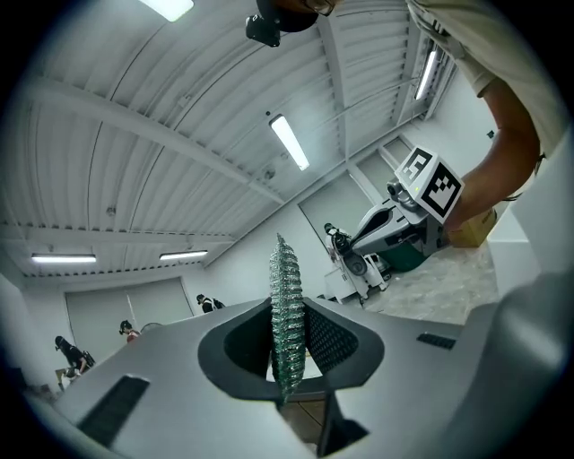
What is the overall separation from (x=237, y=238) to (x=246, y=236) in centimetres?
27.2

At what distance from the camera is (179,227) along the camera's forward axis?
7.874 feet

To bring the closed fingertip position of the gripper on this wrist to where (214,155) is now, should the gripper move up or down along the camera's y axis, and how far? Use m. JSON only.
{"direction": "up", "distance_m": 1.003}

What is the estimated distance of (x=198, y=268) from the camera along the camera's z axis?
160.26 inches

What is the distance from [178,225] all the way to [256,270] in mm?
2263

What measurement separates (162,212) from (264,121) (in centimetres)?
211.8

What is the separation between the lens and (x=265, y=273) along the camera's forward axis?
358.1 centimetres

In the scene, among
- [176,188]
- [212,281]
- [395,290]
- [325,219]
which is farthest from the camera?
[212,281]

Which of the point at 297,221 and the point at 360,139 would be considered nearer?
the point at 360,139

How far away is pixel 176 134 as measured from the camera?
0.993 meters

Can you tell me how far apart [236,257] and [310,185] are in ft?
9.927

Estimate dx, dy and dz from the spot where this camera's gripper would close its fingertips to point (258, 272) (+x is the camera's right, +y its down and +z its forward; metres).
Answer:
(-0.799, 1.114, 3.549)

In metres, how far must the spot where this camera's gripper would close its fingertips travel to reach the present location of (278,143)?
2.095

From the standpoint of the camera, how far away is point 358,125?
72.51 inches

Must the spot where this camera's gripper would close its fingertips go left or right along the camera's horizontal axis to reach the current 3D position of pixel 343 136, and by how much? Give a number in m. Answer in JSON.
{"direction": "right", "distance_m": 0.980}

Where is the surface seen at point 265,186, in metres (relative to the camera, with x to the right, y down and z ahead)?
(-0.409, -0.881, 2.536)

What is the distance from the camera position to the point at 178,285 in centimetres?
324.2

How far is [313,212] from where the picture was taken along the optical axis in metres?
3.382

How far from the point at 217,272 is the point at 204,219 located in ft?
7.915

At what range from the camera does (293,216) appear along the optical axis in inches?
137.09

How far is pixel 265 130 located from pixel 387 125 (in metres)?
2.601

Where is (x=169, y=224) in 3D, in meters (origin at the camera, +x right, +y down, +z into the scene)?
(-2.290, -0.133, 2.147)

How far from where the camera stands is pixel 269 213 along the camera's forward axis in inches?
137.40

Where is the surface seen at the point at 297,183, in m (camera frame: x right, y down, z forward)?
(0.228, -1.070, 2.909)

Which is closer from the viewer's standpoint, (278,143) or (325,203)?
(278,143)

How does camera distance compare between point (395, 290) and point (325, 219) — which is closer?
point (395, 290)

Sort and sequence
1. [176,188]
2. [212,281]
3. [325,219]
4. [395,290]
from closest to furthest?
1. [176,188]
2. [395,290]
3. [325,219]
4. [212,281]
